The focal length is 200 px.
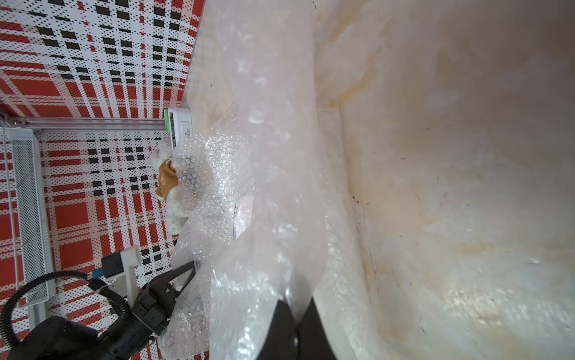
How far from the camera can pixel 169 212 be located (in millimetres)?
647

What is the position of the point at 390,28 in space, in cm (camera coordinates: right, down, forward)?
(7.0, -9.5, 13.7)

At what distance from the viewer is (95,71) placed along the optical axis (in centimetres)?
55.9

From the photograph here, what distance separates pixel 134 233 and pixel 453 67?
945 millimetres

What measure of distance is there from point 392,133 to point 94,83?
0.822 metres

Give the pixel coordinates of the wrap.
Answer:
[264, 156]

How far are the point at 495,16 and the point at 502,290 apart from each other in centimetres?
13.2

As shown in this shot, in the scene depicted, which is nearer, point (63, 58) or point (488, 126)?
point (488, 126)

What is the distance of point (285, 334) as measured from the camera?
65mm

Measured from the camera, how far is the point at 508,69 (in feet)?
0.320

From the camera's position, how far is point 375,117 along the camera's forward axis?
5.96 inches

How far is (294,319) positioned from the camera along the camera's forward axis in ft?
0.236

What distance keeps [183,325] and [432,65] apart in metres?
0.465

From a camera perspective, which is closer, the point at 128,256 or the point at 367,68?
the point at 367,68

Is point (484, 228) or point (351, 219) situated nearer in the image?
point (484, 228)

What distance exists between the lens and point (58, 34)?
0.446 m

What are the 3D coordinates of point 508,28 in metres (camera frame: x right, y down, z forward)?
(0.106, -0.067, 0.096)

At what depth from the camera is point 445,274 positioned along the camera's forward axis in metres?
0.128
